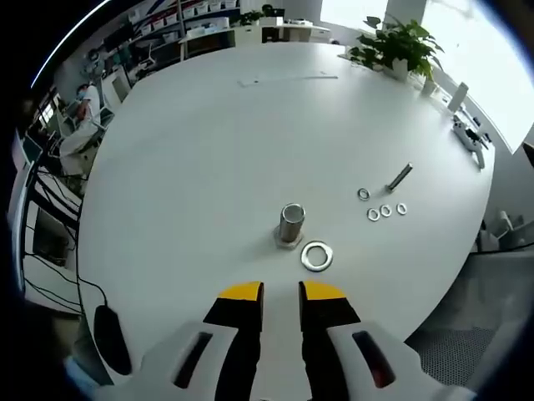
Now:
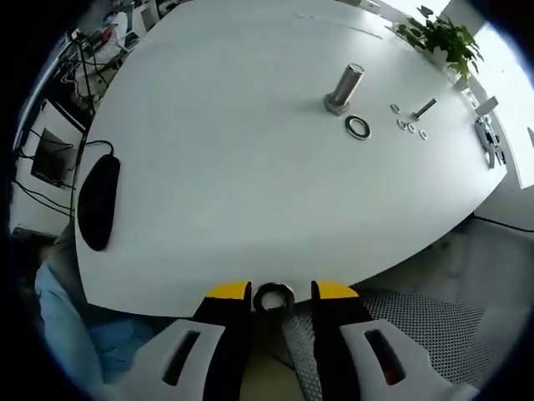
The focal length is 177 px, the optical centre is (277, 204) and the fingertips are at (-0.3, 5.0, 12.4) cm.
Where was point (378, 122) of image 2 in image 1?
[343, 228]
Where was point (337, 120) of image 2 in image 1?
[291, 256]
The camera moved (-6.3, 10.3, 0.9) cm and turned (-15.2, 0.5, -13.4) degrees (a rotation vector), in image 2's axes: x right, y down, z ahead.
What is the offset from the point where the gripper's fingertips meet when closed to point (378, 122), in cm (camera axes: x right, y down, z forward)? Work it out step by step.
Match in image 1: (343, 228)
Lens distortion: too large to triangulate
Depth by eye: about 18.6 cm
Right of the camera: about 13.2 cm
Down from the camera: about -10.8 cm
From the fingertips = (right, down, depth) - fingertips = (13.2, -10.8, 18.6) - (-0.3, 5.0, 12.4) = (13.5, -15.8, 6.2) cm
Would the fingertips close on that exact spot? no
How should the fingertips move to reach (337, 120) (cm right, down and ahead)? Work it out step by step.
Match in image 1: (291, 256)
Lens distortion: too large to triangulate
Depth by eye: about 17.7 cm
Right of the camera: about 6.8 cm
Down from the camera: about -9.6 cm
From the fingertips = (right, down, depth) - fingertips = (6.8, -9.6, 17.7) - (-0.3, 5.0, 12.4) = (7.1, -14.6, 5.3) cm
Would the fingertips close on that exact spot? no
